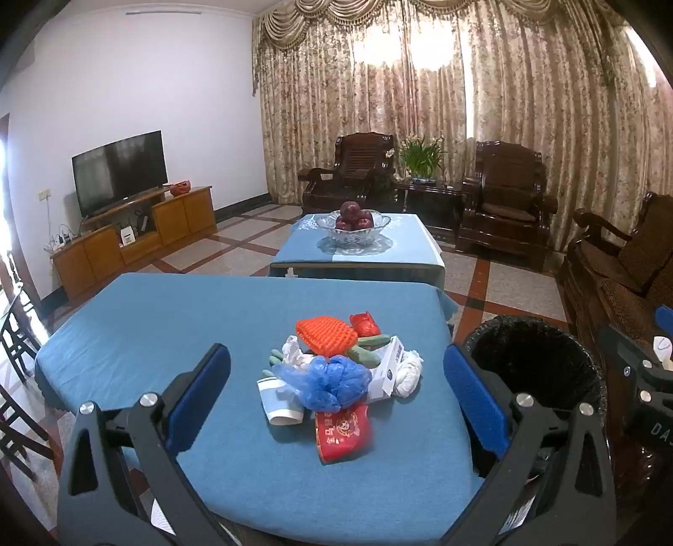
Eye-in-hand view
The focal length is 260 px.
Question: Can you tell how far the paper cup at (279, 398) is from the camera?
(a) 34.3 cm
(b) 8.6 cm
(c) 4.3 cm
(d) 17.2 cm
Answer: (a) 34.3 cm

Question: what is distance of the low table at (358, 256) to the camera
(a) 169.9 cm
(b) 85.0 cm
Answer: (b) 85.0 cm

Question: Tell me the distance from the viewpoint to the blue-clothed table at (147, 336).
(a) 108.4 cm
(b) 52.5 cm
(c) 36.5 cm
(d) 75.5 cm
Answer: (b) 52.5 cm

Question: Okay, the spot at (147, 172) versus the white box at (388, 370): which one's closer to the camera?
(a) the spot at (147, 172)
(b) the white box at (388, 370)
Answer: (b) the white box at (388, 370)

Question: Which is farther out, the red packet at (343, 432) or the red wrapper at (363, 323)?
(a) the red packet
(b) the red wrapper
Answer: (b) the red wrapper

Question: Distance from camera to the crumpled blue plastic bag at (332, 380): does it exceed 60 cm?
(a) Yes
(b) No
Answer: (b) No

